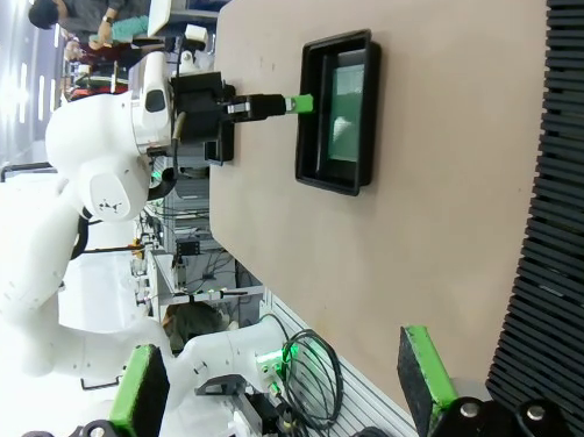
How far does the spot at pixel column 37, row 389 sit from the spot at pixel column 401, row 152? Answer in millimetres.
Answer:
~4105 millimetres
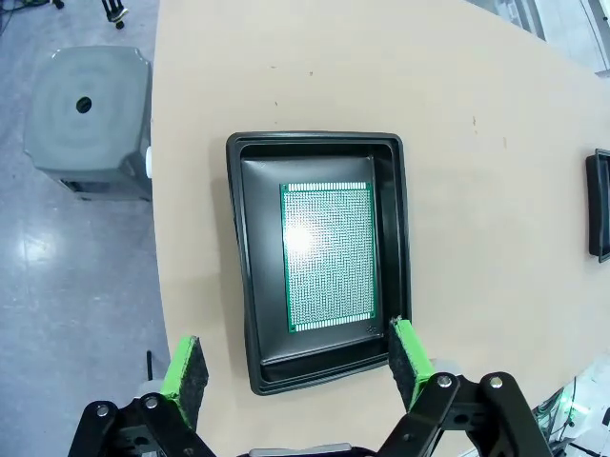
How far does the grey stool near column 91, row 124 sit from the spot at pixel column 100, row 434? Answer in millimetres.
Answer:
~708 millimetres
